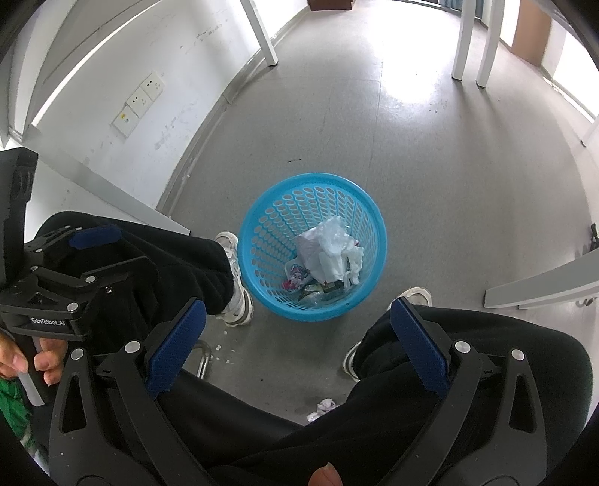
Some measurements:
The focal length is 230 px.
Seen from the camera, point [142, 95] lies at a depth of 566 millimetres.
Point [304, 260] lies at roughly 547 millimetres from the camera.
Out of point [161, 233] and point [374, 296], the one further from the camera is point [374, 296].
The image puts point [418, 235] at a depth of 599 millimetres.
